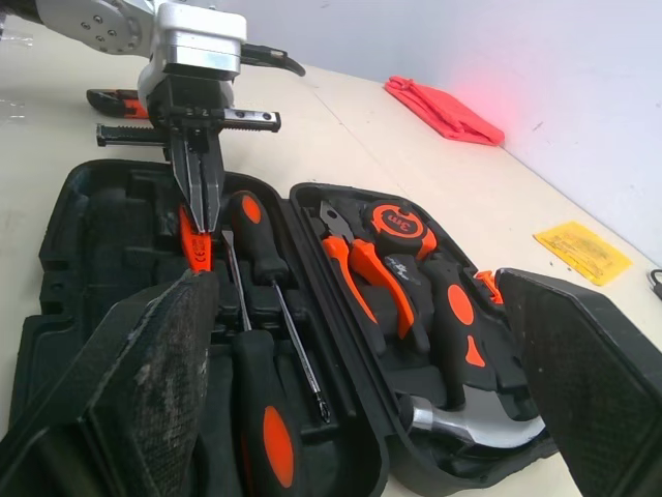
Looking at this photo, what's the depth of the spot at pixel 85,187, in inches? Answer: 10.5 inches
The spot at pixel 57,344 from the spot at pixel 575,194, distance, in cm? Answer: 77.6 centimetres
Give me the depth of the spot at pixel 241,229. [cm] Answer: 28.0 centimetres
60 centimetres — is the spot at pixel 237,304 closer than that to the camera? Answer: Yes
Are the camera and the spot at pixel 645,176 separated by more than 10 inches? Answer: Yes
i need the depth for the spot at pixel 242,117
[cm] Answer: 28.6 centimetres
